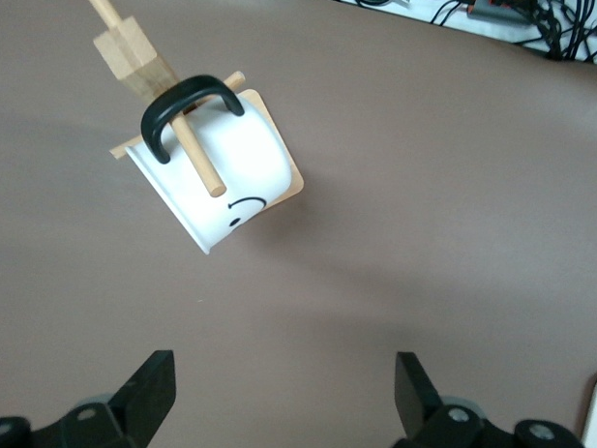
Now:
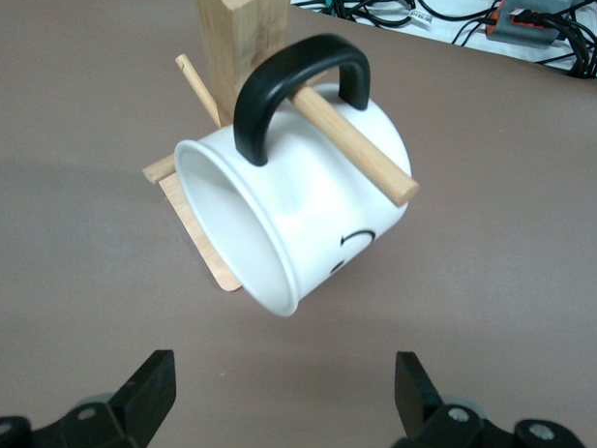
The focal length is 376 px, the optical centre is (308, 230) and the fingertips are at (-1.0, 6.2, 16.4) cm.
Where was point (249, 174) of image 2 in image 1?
[157, 169]
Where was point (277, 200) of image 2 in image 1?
[178, 185]
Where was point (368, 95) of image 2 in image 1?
[241, 106]
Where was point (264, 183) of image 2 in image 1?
[168, 174]
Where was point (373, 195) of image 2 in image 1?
[247, 175]
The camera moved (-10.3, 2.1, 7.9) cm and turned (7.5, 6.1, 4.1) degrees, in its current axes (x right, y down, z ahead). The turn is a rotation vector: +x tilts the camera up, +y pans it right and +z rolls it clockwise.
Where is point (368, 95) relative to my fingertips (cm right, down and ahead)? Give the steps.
Match in image 1: (241, 106)
Lens distortion: small
Without the rotation = (241, 106) rotated by (-7.5, -6.1, -4.1) degrees = (195, 163)
Shift in x = 195 - 368 = -173 px
Pixels from centre = 195 - 308 = -113 px
Depth = (focal length * move right - pixels from centre * move ahead) / shift = (376 * (-10.3) - (-113) * 7.9) / (-173) = (-3872.8 - (-892.7)) / (-173) = -2980.1 / (-173) = 17.2 cm
Right of the camera = (x - centre x) * depth / focal length = (368 - 308) * 17.2 / 376 = 2.7 cm
Down from the camera = (y - centre y) * depth / focal length = (95 - 230) * 17.2 / 376 = -6.2 cm
From the fingertips = (right, down, depth) - fingertips = (2.7, -6.2, 17.2) - (-1.0, 6.2, 16.4) = (3.7, -12.4, 0.8) cm
Would the fingertips close on that exact spot? no
